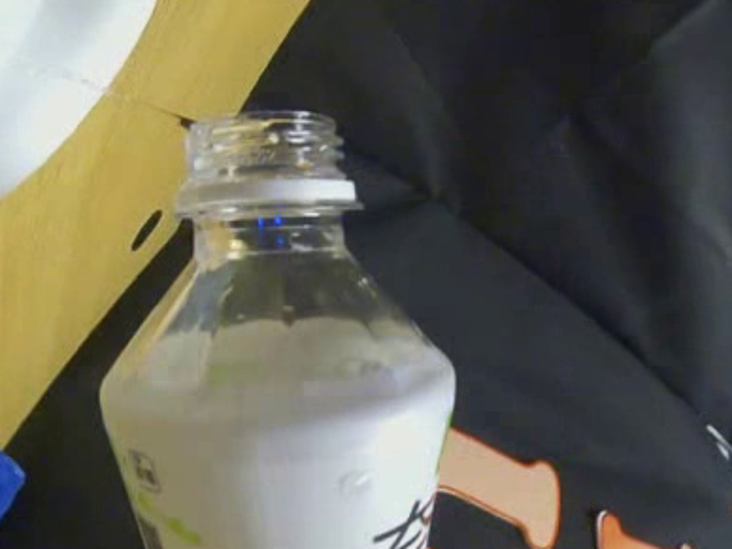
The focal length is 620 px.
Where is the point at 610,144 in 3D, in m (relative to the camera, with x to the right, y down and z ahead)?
(0.406, -0.261, 0.948)

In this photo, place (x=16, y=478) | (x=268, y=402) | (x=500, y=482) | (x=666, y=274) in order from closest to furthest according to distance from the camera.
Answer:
(x=268, y=402) → (x=16, y=478) → (x=500, y=482) → (x=666, y=274)

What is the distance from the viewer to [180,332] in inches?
3.50

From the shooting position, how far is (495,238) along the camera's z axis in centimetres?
101.4

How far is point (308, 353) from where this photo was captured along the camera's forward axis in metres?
0.08

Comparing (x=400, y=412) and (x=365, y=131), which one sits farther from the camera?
(x=365, y=131)

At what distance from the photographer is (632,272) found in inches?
40.81

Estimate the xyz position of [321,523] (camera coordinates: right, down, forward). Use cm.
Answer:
(-0.6, 3.9, 7.9)

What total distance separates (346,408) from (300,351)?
12 millimetres

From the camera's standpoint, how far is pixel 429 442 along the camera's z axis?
8.9 centimetres

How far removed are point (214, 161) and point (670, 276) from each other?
43.75 inches

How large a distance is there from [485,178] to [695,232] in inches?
16.44

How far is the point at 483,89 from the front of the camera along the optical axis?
2.988 feet

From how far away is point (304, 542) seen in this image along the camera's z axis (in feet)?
0.26

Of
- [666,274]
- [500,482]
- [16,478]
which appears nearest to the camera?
[16,478]

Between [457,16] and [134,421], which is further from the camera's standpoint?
[457,16]

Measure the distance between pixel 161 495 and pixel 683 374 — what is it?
1306 mm

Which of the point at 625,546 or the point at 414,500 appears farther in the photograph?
the point at 625,546

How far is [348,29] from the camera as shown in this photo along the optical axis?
86.1 cm

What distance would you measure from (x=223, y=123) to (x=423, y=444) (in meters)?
0.07

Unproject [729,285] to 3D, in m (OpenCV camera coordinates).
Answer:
(0.710, -0.014, 1.047)

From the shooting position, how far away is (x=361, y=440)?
0.259 feet

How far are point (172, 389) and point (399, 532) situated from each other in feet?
0.14
